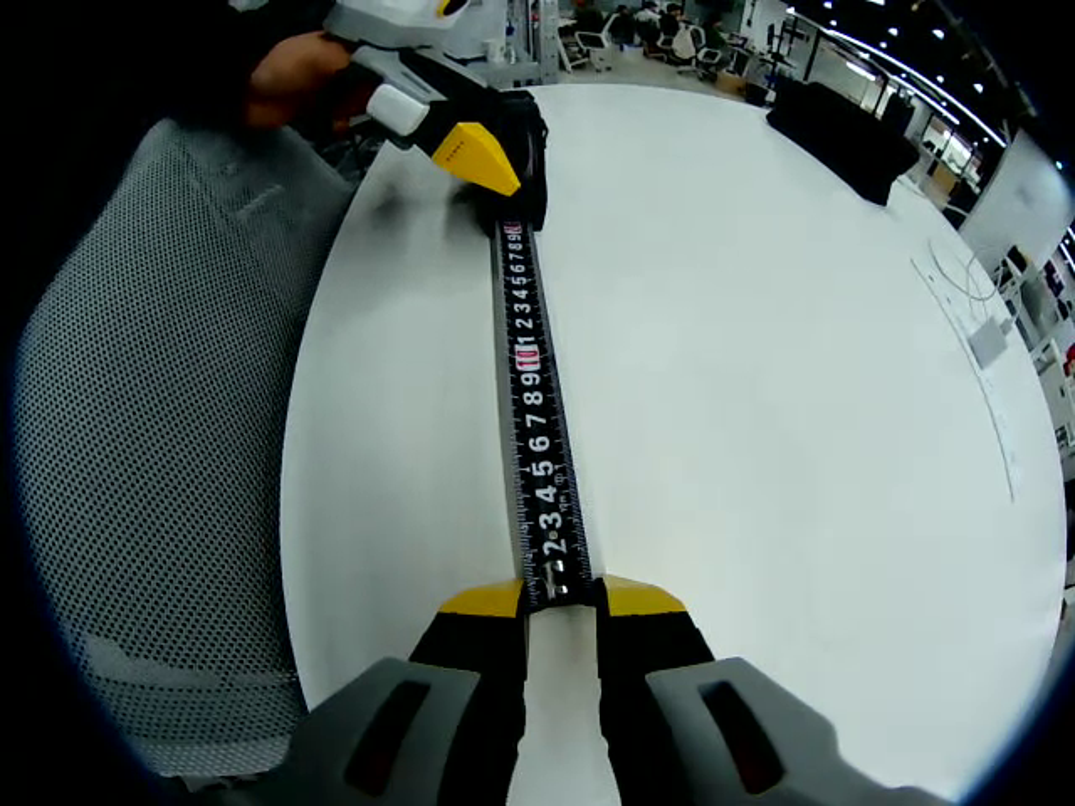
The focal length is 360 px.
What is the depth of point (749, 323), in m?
0.170
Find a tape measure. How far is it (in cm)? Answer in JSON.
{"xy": [550, 536], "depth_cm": 12.1}
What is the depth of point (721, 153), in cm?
26.5
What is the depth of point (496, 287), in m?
0.178
